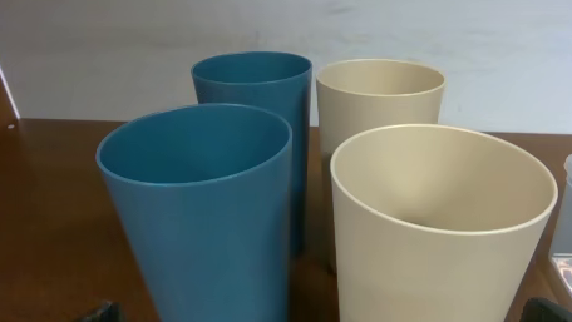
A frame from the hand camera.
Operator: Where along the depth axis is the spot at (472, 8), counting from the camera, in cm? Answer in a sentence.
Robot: Seen from the camera, the spot at (472, 8) lies at a depth of 52.1 centimeters.
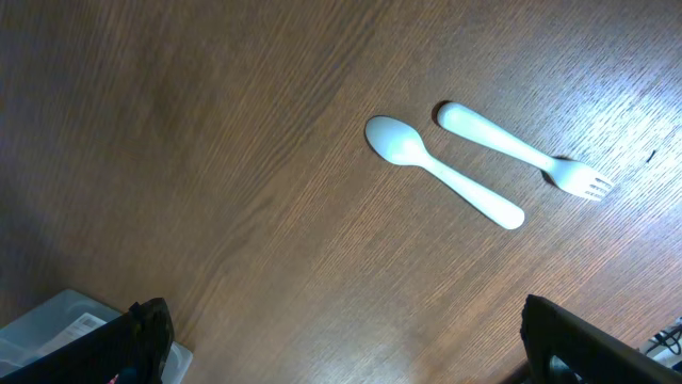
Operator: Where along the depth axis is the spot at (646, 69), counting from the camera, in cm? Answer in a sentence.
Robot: Seen from the camera, the spot at (646, 69) lies at a depth of 25.5 centimeters.
